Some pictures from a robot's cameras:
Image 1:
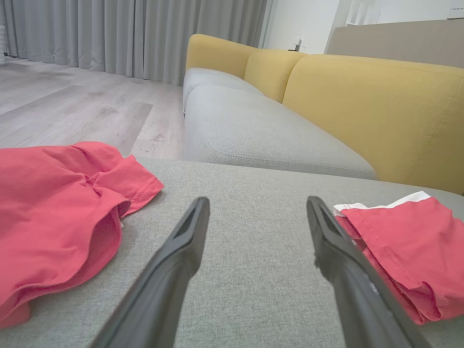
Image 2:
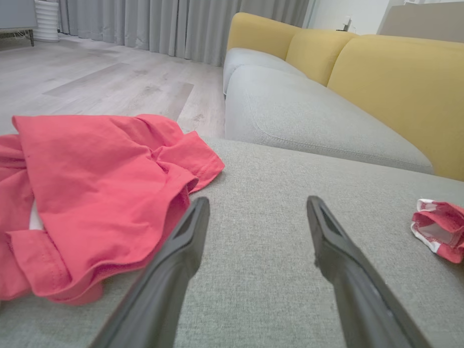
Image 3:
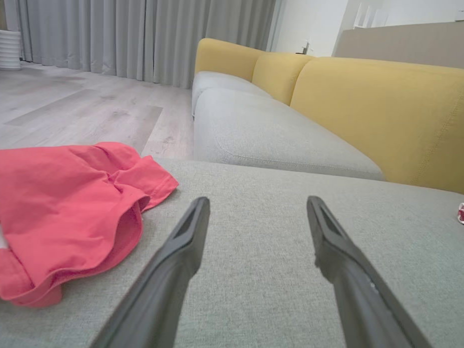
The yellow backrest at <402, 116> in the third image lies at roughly 74.3 centimeters from the camera.
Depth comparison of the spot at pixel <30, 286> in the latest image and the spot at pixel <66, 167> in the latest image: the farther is the spot at pixel <66, 167> in the latest image.
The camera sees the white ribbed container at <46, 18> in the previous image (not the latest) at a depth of 253.8 centimeters.
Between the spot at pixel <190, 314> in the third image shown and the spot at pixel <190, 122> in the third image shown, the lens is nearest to the spot at pixel <190, 314> in the third image shown.
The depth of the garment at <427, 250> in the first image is 21.2 centimeters.
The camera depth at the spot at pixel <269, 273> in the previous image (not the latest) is 17.6 centimeters.
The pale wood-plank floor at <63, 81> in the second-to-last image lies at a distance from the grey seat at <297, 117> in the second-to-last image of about 167.7 centimeters.
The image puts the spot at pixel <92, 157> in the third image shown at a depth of 29.8 centimeters.
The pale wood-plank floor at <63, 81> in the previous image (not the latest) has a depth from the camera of 167.5 centimeters.
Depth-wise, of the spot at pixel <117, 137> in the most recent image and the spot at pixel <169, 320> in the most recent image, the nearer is the spot at pixel <169, 320> in the most recent image.
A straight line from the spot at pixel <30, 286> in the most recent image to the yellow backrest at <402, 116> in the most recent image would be 93.9 centimeters long.
